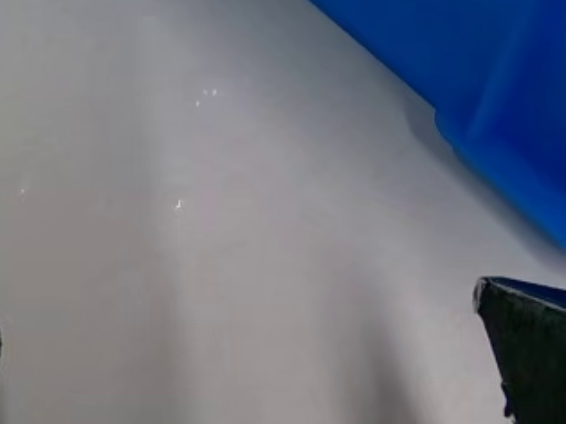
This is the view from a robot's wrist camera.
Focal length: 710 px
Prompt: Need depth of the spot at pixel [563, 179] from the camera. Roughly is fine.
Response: That's 6 inches.

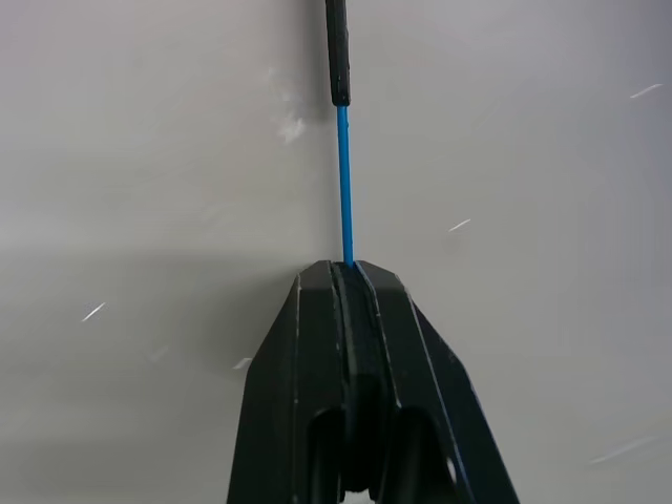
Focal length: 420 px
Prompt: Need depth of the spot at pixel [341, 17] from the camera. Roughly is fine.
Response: That's 3 inches.

